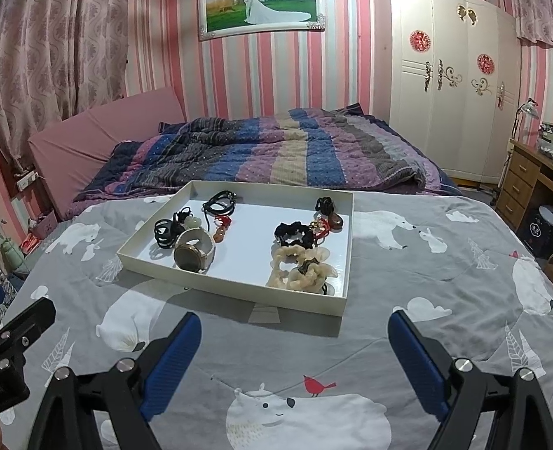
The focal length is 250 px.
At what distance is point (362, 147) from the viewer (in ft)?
4.557

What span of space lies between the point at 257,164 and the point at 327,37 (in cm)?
202.4

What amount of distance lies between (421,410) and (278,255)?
24.5cm

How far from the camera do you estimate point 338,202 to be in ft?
1.443

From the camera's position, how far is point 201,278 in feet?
0.959

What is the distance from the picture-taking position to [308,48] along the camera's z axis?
2230 millimetres

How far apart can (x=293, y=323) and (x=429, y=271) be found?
0.208 m

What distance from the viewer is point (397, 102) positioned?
1.921 m

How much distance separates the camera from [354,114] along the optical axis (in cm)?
249.8

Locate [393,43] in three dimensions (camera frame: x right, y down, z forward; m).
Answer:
(0.974, -1.607, 1.617)

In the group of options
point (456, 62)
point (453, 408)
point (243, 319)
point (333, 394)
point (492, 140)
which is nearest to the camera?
point (453, 408)

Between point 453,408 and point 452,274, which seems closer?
point 453,408

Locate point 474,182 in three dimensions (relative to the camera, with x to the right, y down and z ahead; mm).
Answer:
(2211, -529, 2190)

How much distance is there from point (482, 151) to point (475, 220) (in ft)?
8.247

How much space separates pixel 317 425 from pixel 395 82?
2.421 m

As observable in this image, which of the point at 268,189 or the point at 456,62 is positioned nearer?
the point at 268,189

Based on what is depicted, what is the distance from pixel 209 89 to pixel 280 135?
160.6cm

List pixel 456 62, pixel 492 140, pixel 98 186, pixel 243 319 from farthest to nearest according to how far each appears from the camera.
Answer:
pixel 492 140
pixel 456 62
pixel 98 186
pixel 243 319

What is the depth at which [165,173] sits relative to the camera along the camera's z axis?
1.262 m

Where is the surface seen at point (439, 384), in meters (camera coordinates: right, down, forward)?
(0.053, 0.052, 0.058)

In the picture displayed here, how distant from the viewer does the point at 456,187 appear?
100.0cm

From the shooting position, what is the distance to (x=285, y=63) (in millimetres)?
2360
